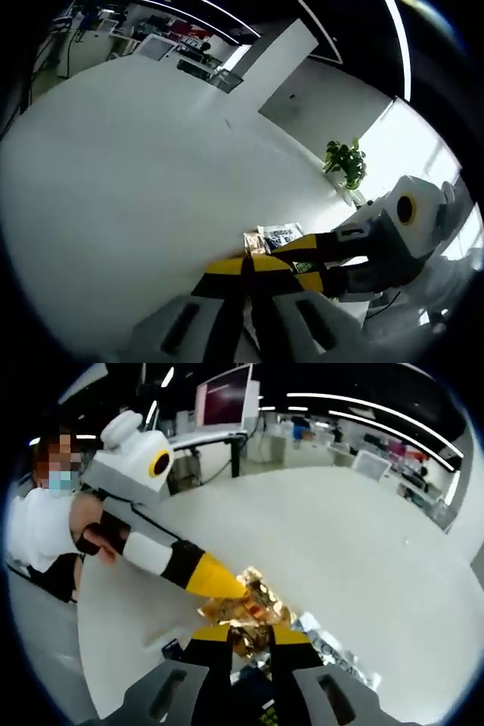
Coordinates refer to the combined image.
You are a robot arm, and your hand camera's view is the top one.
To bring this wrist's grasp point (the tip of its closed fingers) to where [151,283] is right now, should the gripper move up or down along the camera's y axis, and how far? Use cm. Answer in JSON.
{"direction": "down", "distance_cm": 2.0}

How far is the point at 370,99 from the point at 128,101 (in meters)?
3.23

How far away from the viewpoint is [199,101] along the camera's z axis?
426 mm

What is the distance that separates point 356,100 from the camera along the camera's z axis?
2077 millimetres

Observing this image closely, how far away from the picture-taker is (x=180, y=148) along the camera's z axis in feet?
0.69

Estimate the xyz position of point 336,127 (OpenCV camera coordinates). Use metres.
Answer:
(1.599, -0.944, 2.330)

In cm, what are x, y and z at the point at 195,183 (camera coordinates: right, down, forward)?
(-5.9, 0.3, 18.4)

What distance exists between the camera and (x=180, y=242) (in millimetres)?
120

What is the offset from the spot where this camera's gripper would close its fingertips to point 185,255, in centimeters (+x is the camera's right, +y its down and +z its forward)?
(-4.6, 1.0, -0.9)

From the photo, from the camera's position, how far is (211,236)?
146 millimetres

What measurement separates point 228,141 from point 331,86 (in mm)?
3295

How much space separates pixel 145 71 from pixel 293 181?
0.60 m

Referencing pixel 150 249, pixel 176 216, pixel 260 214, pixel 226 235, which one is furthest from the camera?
pixel 260 214

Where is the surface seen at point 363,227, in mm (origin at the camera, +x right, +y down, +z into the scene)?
(124, 48, 128)

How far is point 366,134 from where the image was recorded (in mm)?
1959

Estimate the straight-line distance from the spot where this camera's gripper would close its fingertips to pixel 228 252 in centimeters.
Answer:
3.0

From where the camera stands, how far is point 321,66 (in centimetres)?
260.0

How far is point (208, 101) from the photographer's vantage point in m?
0.49

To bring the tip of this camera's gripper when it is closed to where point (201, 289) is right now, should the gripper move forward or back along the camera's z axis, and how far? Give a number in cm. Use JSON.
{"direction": "back", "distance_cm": 6.1}

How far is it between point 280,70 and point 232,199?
3.05 m

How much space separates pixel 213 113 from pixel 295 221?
358 mm

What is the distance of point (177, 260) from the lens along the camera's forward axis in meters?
0.11

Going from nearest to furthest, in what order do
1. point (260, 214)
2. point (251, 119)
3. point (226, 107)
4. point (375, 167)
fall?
point (260, 214) < point (226, 107) < point (251, 119) < point (375, 167)

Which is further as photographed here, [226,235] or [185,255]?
[226,235]

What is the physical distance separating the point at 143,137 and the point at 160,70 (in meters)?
0.52

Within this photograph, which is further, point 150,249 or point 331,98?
point 331,98

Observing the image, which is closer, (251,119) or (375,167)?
(251,119)
